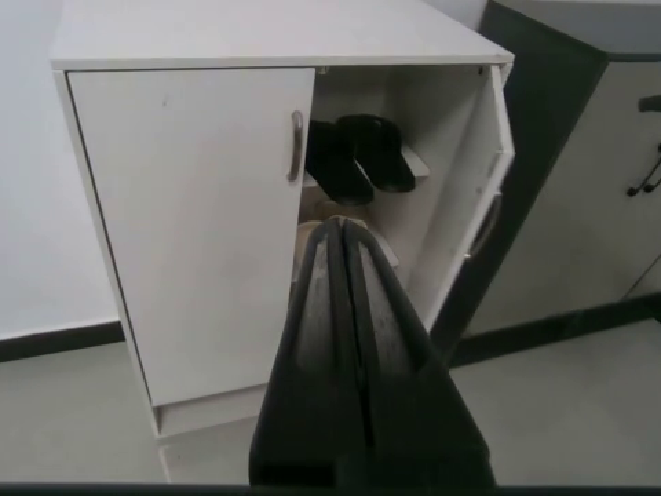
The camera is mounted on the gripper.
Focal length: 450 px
Query: How far back from the lens is the surface at 605,159? Answer in millimeters. A rough figure will do.
Result: 788 millimetres.
Query: Next: the surface at 25,310 or the surface at 566,352, which is closer to the camera?
Result: The surface at 25,310.
Query: How far off is the surface at 427,200 from whoever took this picture? Answer in millimeters. A rough figure will do.
Result: 778 millimetres.
Query: If you measured straight from the surface at 120,66 to the surface at 408,161 with a ruler, what would you get? Answer in millimeters. A rough figure will do.
Result: 488 millimetres.
Query: Is the surface at 120,66 farther from the camera than the surface at 238,442, or is it the other way around?
Result: The surface at 238,442.
Query: Checking: how far is the surface at 408,161 from my camera right now? Answer in millimeters. A rough figure will do.
Result: 769 millimetres.
